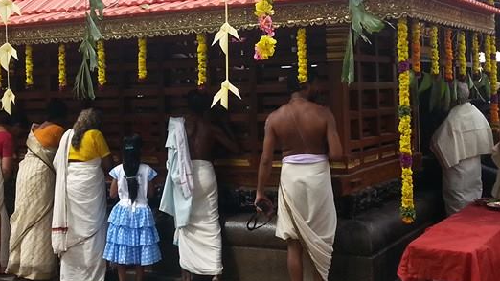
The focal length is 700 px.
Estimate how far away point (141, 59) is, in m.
6.164
